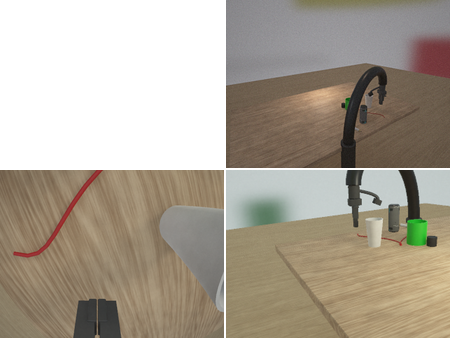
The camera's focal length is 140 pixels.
The estimated distance from pixel (x=147, y=315) to the cup seen at (x=212, y=249) is 18.9 centimetres.
Looking at pixel (x=166, y=220) and the cup seen at (x=212, y=249), what sits nearer the lens is the cup seen at (x=212, y=249).
A string stretched from pixel (x=166, y=220) to pixel (x=121, y=315) would measure 16.0 centimetres.
Pixel (x=144, y=291) has a depth from the camera of 20.0 centimetres.
Between pixel (x=46, y=315) and pixel (x=102, y=202), the one that comes first in depth is pixel (x=102, y=202).
The actual distance between pixel (x=46, y=315) and pixel (x=193, y=295) is close to 25.8 centimetres.
Pixel (x=193, y=295) lies at roughly 22.0 centimetres from the camera.
